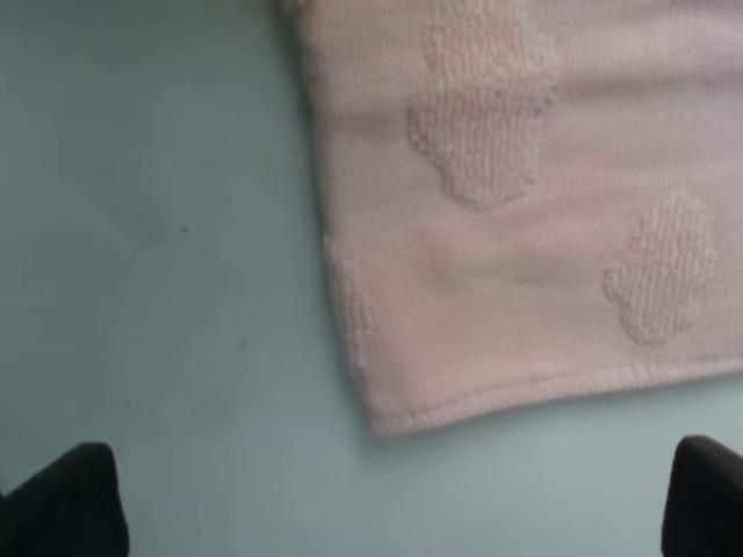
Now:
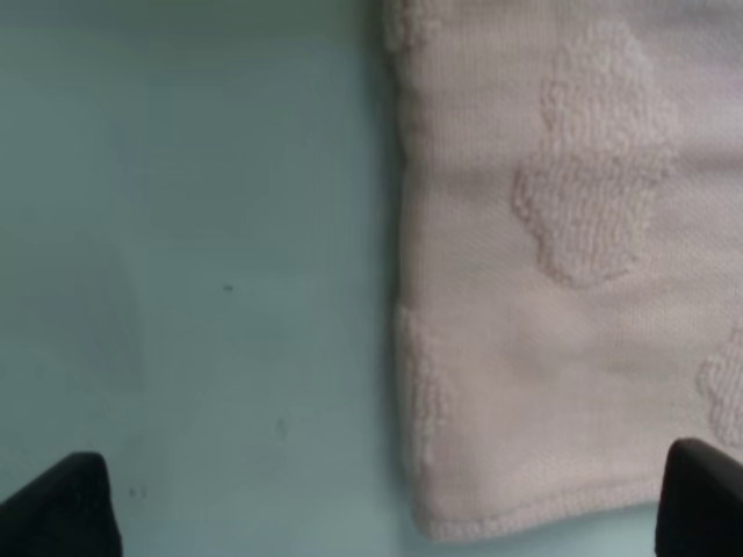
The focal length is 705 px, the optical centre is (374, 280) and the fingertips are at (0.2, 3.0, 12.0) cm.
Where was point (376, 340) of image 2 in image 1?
[311, 267]
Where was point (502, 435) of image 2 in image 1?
[425, 341]
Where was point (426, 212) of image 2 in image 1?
[332, 153]
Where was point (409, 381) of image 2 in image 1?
[337, 299]
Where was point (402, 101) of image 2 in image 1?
[302, 58]
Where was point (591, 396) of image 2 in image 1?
[506, 304]
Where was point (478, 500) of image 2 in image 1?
[409, 397]
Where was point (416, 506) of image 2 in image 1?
[362, 406]
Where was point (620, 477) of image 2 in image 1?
[540, 374]
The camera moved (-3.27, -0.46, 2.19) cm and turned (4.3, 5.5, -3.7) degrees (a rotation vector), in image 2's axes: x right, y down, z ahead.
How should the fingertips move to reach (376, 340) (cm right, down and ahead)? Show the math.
Same point in image 1: (311, 267)
Lens distortion: small
Corrected for the turn = (311, 267) rotated by (-4.3, -5.5, 3.7) degrees = (241, 314)
Shift in x = 241 − 376 = -135 px
Pixels from centre = 241 − 374 = -133 px
Depth = (focal length × move right − pixels from centre × move ahead) / shift = (705 × (-3.27) − (-133) × 2.19) / (-135) = (-2305.35 − (-291.27)) / (-135) = -2014.08 / (-135) = 14.9 cm
Right of the camera = (x − centre x) × depth / focal length = (376 − 374) × 14.9 / 705 = 0.0 cm
Down from the camera = (y − centre y) × depth / focal length = (340 − 280) × 14.9 / 705 = 1.3 cm
Offset = (right, down, depth) − fingertips = (0.0, 1.3, 14.9) − (0.2, 3.0, 12.0) = (-0.2, -1.7, 2.9) cm
Between the fingers? no
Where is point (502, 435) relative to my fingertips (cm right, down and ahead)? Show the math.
Same point in image 1: (425, 341)
Lens distortion: small
Corrected for the turn = (425, 341) rotated by (-4.3, -5.5, 3.7) degrees = (352, 396)
Shift in x = 352 − 502 = -150 px
Pixels from centre = 352 − 374 = -22 px
Depth = (focal length × move right − pixels from centre × move ahead) / shift = (705 × (-3.27) − (-22) × 2.19) / (-150) = (-2305.35 − (-48.18)) / (-150) = -2257.17 / (-150) = 15.0 cm
Right of the camera = (x − centre x) × depth / focal length = (502 − 374) × 15.0 / 705 = 2.7 cm
Down from the camera = (y − centre y) × depth / focal length = (435 − 280) × 15.0 / 705 = 3.3 cm
Offset = (right, down, depth) − fingertips = (2.7, 3.3, 15.0) − (0.2, 3.0, 12.0) = (2.5, 0.3, 3.0) cm
Between the fingers? no
